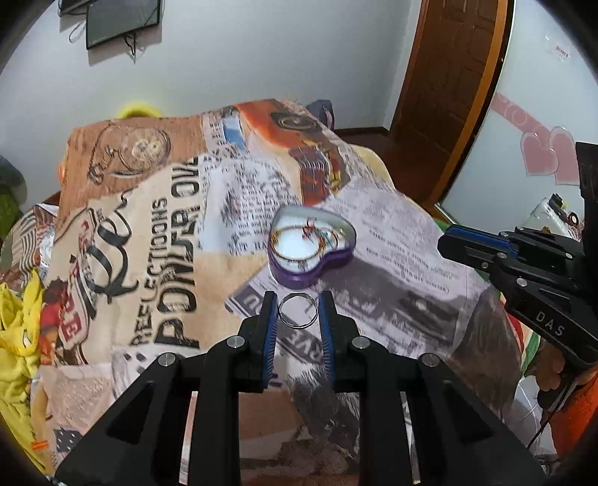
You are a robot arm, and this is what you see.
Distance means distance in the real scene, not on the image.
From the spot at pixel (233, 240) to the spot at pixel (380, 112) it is 213 cm.
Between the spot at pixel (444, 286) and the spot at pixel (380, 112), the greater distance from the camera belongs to the spot at pixel (380, 112).
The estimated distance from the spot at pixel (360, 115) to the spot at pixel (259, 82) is 98 cm.
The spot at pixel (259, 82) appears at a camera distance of 113 cm.
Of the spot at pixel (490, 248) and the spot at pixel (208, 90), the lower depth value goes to the spot at pixel (490, 248).
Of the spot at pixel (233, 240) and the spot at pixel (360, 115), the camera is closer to the spot at pixel (233, 240).
